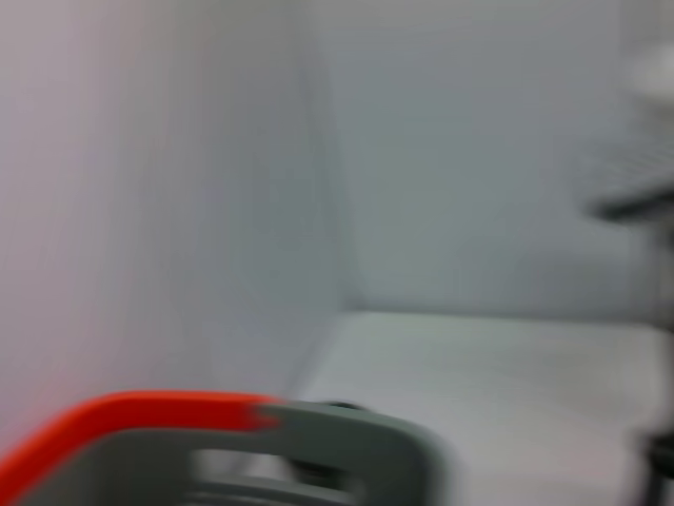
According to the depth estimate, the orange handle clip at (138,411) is 419 millimeters from the camera.
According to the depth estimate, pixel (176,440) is 418 millimeters from the camera.
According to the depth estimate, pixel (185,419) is 411 millimeters from the camera.
